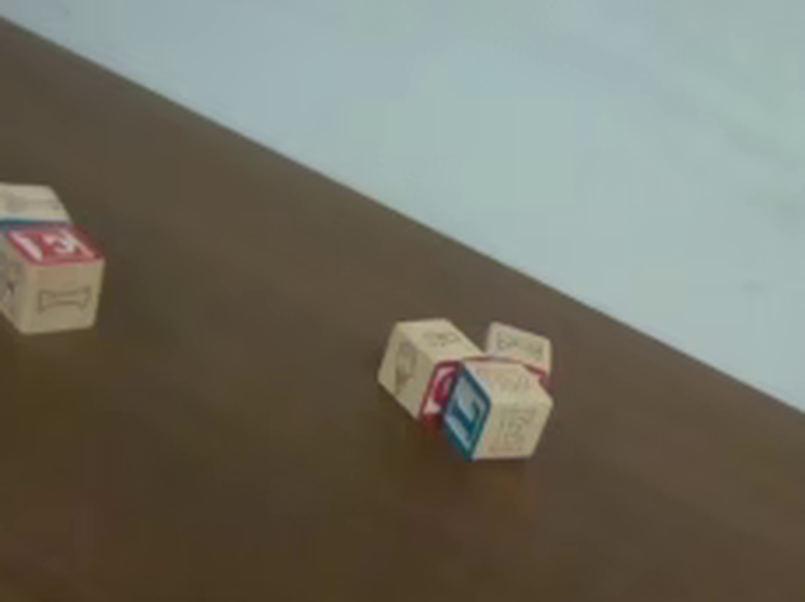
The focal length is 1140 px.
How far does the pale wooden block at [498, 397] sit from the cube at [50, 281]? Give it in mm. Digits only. 176
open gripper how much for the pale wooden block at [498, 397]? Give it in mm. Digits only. 42
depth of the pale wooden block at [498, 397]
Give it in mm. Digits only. 459
